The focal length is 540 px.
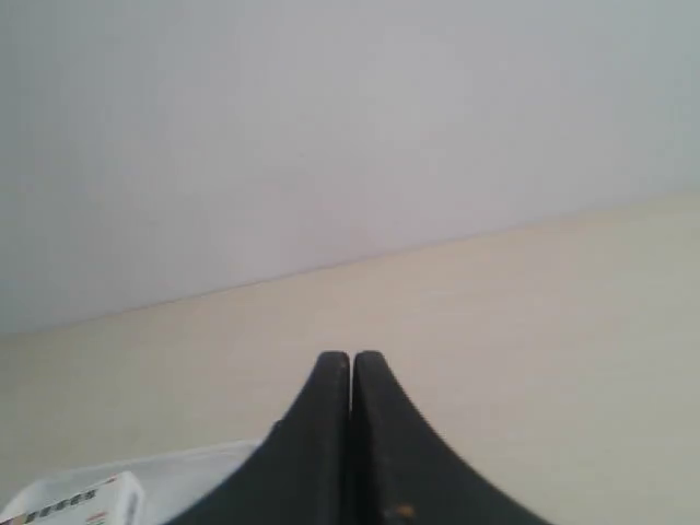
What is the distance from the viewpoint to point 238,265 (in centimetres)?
75.3

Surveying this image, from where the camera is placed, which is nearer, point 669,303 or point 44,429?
point 669,303

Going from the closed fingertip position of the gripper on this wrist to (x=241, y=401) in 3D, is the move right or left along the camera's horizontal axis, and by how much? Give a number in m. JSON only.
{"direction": "left", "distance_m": 0.112}

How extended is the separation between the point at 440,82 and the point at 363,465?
549 millimetres

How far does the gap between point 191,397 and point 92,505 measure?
0.175 meters

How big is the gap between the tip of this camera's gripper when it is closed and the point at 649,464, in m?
0.323

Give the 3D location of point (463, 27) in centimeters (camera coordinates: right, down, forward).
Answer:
(11.7, -21.8, 55.5)

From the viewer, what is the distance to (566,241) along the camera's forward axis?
644mm

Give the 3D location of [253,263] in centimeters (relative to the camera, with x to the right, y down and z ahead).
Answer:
(-13.2, 3.1, 74.8)

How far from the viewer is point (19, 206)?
754mm

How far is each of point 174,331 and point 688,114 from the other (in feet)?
2.190

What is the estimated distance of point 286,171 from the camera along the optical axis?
2.203 feet

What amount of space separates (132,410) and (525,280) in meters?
0.457

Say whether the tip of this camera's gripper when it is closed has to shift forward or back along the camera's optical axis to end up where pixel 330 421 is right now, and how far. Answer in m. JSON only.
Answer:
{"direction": "back", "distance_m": 0.034}

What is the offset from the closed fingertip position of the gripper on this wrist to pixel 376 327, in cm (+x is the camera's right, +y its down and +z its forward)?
(3.0, 6.3, 48.3)

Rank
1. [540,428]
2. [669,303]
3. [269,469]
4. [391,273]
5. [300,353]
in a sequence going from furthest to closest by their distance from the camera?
1. [391,273]
2. [300,353]
3. [669,303]
4. [540,428]
5. [269,469]

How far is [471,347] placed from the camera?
52.0 centimetres

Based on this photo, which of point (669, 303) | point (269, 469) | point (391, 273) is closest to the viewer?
point (269, 469)

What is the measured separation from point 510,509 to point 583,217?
2.240ft

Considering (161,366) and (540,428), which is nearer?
(540,428)

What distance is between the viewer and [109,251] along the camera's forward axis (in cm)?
76.9

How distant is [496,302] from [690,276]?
0.180 m

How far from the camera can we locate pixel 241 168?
681 mm

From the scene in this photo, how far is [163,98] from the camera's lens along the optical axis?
0.654 m

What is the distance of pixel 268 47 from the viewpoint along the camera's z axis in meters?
0.603

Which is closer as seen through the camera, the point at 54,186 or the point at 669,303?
the point at 669,303

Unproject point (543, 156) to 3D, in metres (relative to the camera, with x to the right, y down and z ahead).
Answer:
(0.219, -0.095, 0.610)
